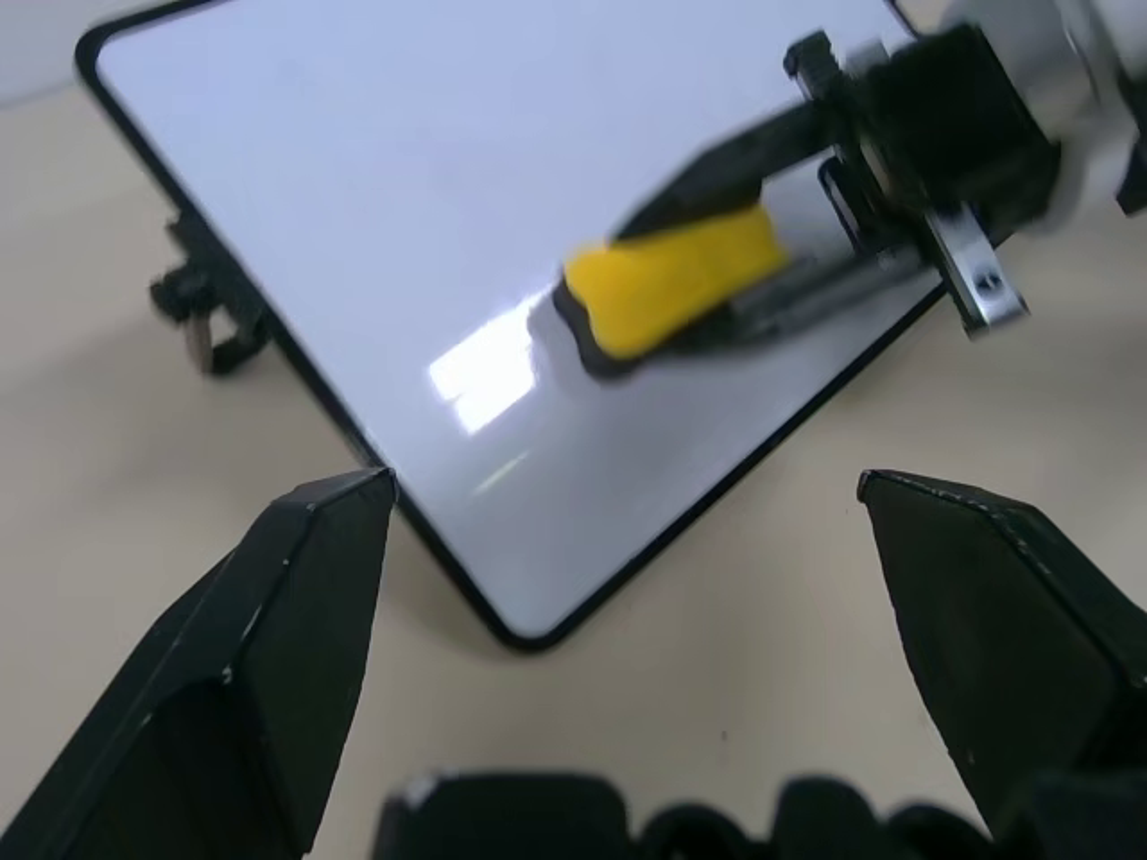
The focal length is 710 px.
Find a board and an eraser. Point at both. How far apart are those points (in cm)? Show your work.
Board: at (359, 199), depth ≈ 18.7 cm
Eraser: at (674, 287), depth ≈ 18.3 cm
Offset in the image plane ≈ 8.6 cm
Depth offset = 18.7 - 18.3 = 0.4 cm
Straight-line distance = √(offset in the image plane² + depth offset²) = √(8.6² + 0.4²) = 8.6 cm
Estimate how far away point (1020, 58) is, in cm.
16.2
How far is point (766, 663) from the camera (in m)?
0.179
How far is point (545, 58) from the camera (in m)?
0.214
